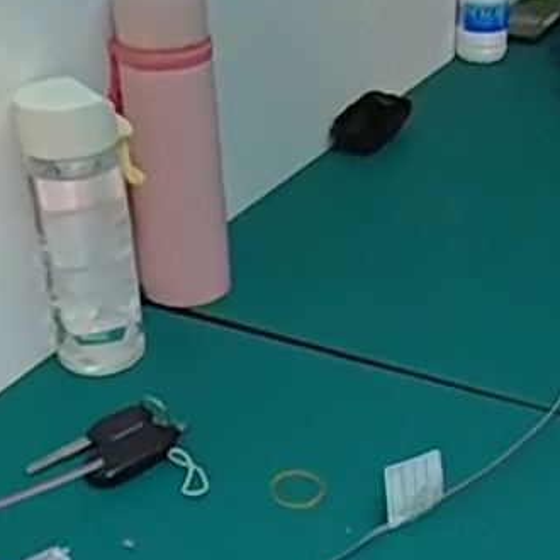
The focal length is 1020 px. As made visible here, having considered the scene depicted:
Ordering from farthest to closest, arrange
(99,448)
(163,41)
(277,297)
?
(277,297) → (163,41) → (99,448)

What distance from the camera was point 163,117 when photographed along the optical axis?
709 millimetres

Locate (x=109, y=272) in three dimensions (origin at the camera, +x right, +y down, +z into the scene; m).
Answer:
(-0.113, -0.005, 0.688)

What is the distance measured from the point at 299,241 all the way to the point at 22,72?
51.8 centimetres

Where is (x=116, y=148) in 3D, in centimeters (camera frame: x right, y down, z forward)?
(-10.2, -8.2, 65.2)

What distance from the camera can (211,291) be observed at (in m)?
0.778

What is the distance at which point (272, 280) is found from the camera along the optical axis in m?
1.166

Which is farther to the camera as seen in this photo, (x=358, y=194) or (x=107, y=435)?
(x=358, y=194)

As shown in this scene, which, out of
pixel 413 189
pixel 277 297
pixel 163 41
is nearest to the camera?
pixel 163 41

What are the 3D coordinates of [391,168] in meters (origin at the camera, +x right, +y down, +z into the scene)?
(0.109, -0.108, 0.997)

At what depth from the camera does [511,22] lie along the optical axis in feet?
4.118

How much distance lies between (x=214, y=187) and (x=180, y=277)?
0.073 m

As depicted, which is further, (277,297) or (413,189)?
(277,297)

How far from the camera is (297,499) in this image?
57.4 cm

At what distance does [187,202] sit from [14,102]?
0.527 ft

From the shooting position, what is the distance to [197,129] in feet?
2.353

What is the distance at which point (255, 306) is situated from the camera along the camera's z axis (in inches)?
47.25

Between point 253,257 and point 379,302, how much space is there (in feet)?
0.516

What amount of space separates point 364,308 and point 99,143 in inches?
21.29

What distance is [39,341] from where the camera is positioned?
0.679 meters

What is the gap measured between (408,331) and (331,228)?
145 mm

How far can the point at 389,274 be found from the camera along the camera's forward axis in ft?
3.515

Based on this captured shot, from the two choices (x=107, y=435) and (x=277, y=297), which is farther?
(x=277, y=297)
